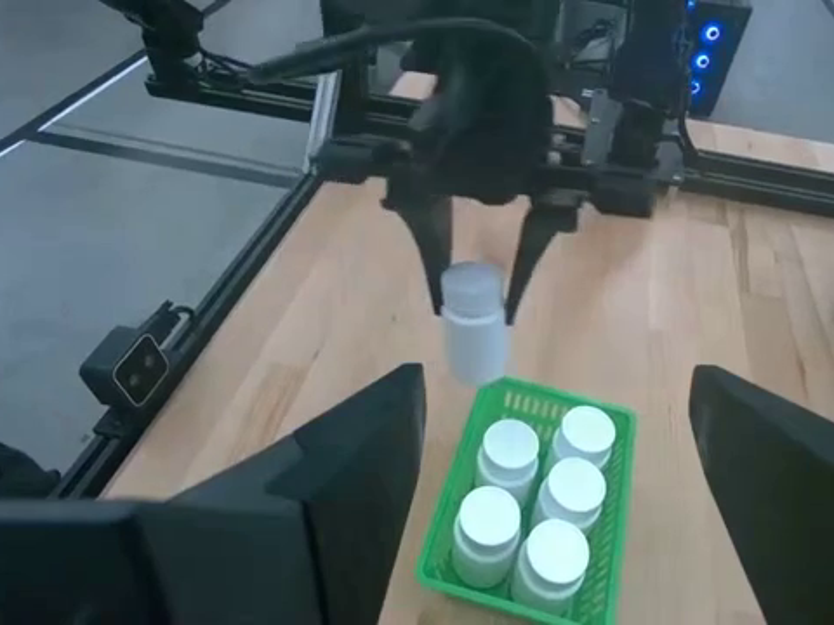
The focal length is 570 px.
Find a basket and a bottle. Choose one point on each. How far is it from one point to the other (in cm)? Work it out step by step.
Basket: at (522, 400), depth ~ 42.0 cm
Bottle: at (487, 523), depth ~ 32.3 cm
Gap across the image ~ 6.0 cm
Depth gap = 42.0 - 32.3 = 9.7 cm
Total distance = sqrt(gap across the image**2 + depth gap**2) = sqrt(6.0**2 + 9.7**2) = 11.4 cm
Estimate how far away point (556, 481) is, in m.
0.345
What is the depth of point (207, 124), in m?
2.243
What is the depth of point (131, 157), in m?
2.063
